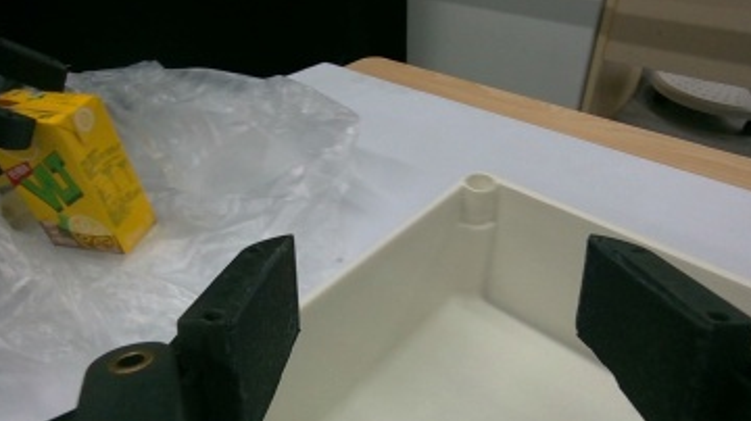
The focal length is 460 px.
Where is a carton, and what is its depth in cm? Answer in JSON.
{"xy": [84, 182], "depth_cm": 29.0}
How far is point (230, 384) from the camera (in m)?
0.07
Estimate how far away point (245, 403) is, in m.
0.07
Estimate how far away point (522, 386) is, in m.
0.24
